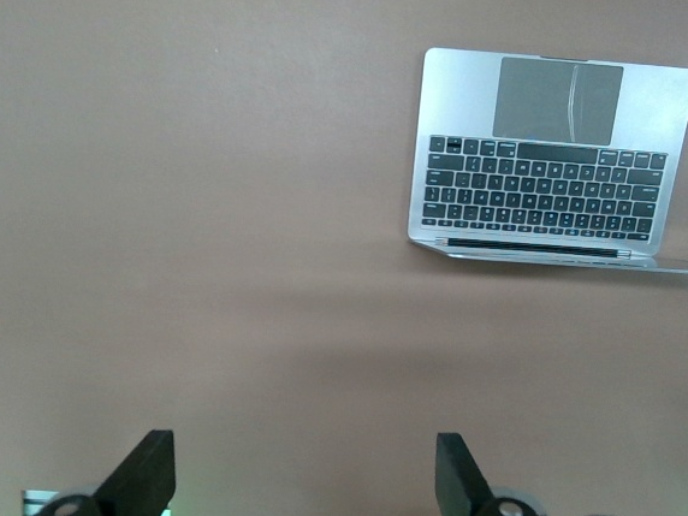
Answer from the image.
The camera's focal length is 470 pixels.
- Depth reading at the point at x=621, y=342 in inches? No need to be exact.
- 23 inches.
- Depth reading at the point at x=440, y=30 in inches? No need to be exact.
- 20 inches.
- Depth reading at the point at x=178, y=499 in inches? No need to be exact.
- 24 inches.
